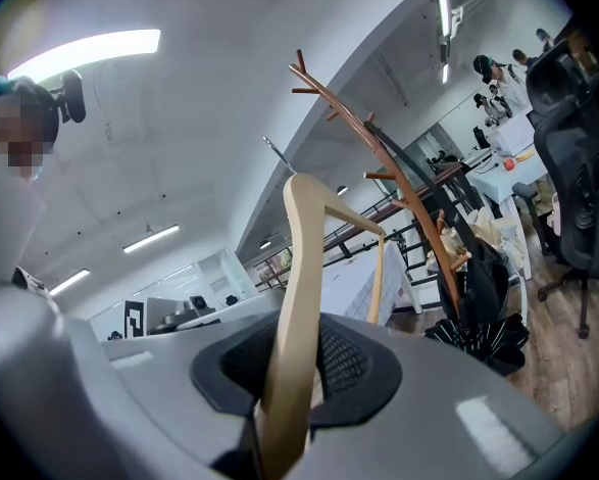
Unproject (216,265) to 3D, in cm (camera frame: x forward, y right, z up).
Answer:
(407.0, -235.5, -71.9)

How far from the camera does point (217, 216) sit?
424.4cm

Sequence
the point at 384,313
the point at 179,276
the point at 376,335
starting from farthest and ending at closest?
1. the point at 179,276
2. the point at 384,313
3. the point at 376,335

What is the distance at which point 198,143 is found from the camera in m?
2.179

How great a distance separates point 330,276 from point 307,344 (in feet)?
4.527

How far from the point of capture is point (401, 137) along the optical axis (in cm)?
383.2

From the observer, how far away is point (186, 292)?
3292 mm

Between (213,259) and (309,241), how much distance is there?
468.4cm

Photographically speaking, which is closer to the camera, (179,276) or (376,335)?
(376,335)

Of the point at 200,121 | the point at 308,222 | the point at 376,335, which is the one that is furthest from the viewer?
the point at 200,121

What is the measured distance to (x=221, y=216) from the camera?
13.445ft

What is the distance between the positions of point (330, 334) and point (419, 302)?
156.8cm

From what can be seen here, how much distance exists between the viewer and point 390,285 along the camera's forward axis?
924mm

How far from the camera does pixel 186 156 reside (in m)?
2.249

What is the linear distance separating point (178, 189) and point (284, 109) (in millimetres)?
2867

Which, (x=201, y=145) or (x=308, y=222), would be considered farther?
(x=201, y=145)

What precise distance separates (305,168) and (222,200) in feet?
8.715

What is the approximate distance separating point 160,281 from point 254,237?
3.606m

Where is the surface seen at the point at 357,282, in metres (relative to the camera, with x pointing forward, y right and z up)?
(0.895, 0.355, -0.260)

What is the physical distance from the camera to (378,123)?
3.816 meters

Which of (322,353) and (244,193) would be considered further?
(244,193)

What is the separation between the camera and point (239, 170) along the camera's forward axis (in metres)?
2.515

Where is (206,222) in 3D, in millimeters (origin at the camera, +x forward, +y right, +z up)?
(4153, -2750, 523)
